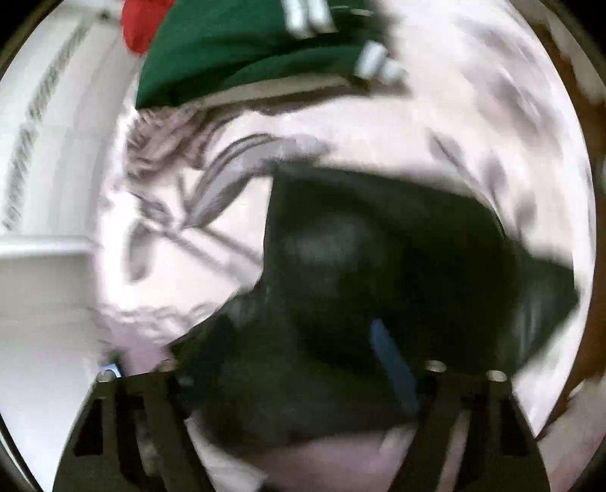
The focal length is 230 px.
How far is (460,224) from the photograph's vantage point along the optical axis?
0.471ft

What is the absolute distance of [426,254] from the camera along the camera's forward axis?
149mm

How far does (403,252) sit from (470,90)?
18.7 centimetres

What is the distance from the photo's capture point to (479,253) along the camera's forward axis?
137 mm

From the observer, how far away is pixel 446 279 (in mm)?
142

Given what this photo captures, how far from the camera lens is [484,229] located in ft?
0.45

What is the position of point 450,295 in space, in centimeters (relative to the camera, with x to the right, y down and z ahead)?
(10.3, 2.6, 13.9)

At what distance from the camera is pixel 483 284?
0.435ft

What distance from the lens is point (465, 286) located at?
5.37 inches

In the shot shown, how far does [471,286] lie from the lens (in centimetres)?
13.5

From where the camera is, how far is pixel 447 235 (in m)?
0.14

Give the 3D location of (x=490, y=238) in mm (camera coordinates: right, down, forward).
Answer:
(143, -14, 136)

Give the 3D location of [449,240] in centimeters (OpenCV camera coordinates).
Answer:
(10.5, -1.2, 14.5)
